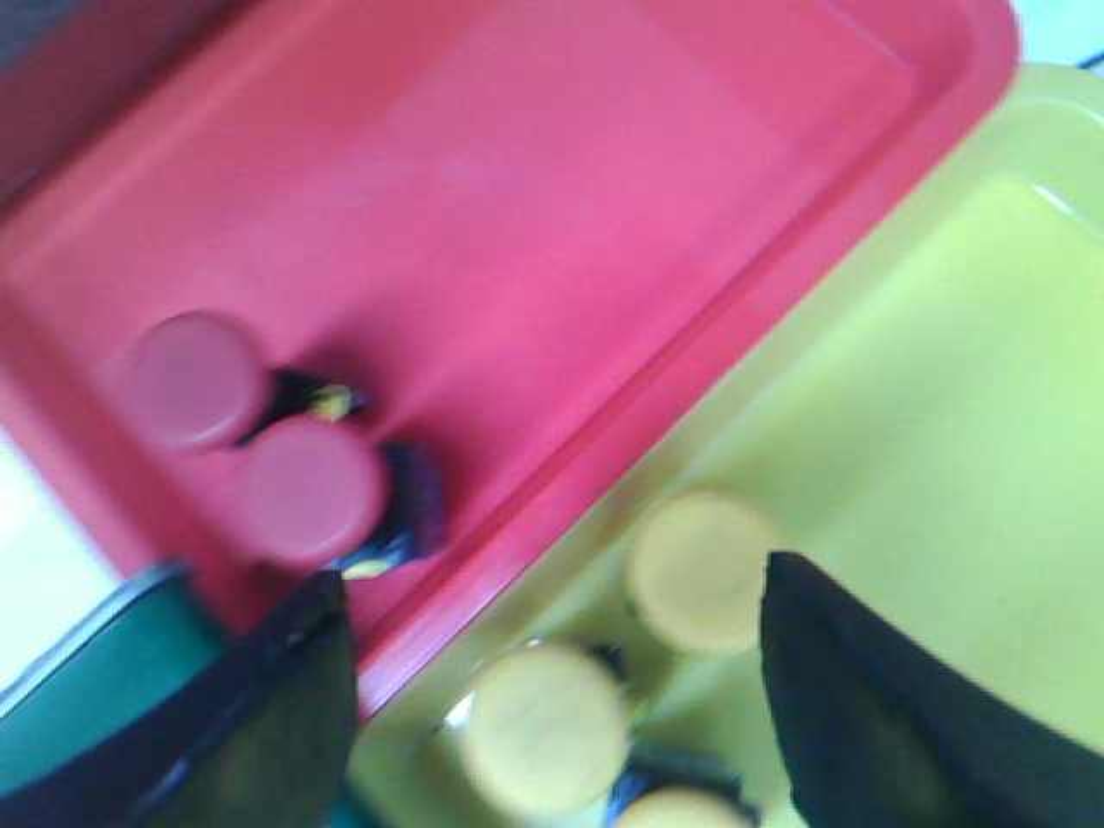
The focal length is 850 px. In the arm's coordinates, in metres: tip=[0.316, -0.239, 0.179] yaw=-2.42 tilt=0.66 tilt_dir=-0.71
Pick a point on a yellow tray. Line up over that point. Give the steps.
Yellow tray: at (915, 423)
Going straight down, the gripper lands at: (619, 638)
Error right in the image ≈ 0.097 m
Error up in the image ≈ 0.064 m
Image right, in the arm's axes = (cos(yaw), sin(yaw)) = (cos(-2.42), sin(-2.42)) = (-0.751, -0.661)
Image up, in the arm's axes = (-sin(yaw), cos(yaw)) = (0.661, -0.751)
Move = error right · image right + error up · image up = 0.097 · (-0.751, -0.661) + 0.064 · (0.661, -0.751) = (-0.031, -0.112) m
Target = tip + move = (0.316, -0.239) + (-0.031, -0.112) = (0.285, -0.351) m
Length of the move = √((-0.031)² + (-0.112)²) = 0.116 m
Already lined up (within 0.02 m)? 0.116 ≥ 0.02, so no
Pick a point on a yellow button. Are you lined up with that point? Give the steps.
Yellow button: at (696, 578)
Going straight down, the gripper lands at: (619, 638)
Error right in the image ≈ 0.022 m
Error up in the image ≈ 0.013 m
Image right, in the arm's axes = (cos(yaw), sin(yaw)) = (cos(-2.42), sin(-2.42)) = (-0.751, -0.661)
Image up, in the arm's axes = (-sin(yaw), cos(yaw)) = (0.661, -0.751)
Move = error right · image right + error up · image up = 0.022 · (-0.751, -0.661) + 0.013 · (0.661, -0.751) = (-0.008, -0.024) m
Target = tip + move = (0.316, -0.239) + (-0.008, -0.024) = (0.308, -0.263) m
Length of the move = √((-0.008)² + (-0.024)²) = 0.025 m
Lined up (within 0.02 m)? 0.025 ≥ 0.02, so no
